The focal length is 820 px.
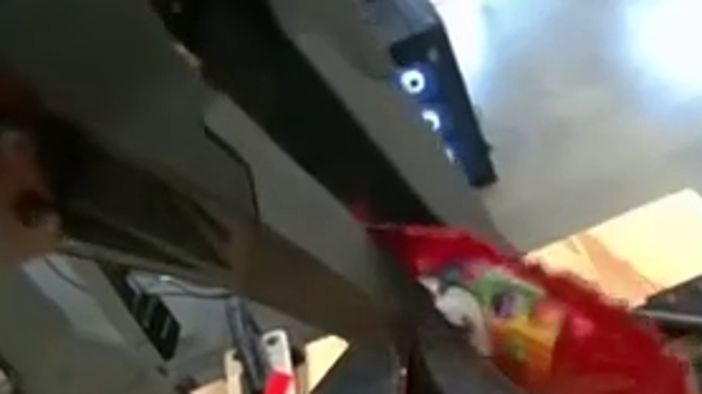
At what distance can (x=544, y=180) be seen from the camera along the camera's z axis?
7.202 feet

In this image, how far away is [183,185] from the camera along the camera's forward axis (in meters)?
0.115

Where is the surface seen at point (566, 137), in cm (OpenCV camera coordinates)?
(60.7, -16.5, 234.3)

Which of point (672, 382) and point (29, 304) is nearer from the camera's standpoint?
point (672, 382)

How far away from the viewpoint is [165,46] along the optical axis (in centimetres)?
11.4

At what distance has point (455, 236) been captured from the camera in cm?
11.5

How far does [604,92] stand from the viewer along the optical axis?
2461 millimetres

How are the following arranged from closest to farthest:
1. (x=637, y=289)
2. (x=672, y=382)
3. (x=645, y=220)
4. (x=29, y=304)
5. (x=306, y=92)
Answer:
1. (x=672, y=382)
2. (x=306, y=92)
3. (x=29, y=304)
4. (x=637, y=289)
5. (x=645, y=220)

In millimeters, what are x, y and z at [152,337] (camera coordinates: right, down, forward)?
(-400, 283, 1649)

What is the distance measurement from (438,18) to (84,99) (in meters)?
2.034

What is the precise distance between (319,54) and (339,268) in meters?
0.033

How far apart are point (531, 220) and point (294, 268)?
1.998m

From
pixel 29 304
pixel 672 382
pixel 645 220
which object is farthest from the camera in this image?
pixel 645 220

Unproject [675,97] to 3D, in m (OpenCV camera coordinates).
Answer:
(0.892, -0.273, 2.292)

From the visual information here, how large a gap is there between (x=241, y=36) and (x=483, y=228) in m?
0.048

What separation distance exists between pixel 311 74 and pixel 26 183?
0.149 feet

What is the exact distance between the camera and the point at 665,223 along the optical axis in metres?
0.604

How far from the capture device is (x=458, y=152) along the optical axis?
7.219ft

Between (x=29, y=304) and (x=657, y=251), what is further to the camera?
(x=657, y=251)

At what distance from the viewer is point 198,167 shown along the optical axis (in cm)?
11.3

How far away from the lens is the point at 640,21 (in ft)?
9.036
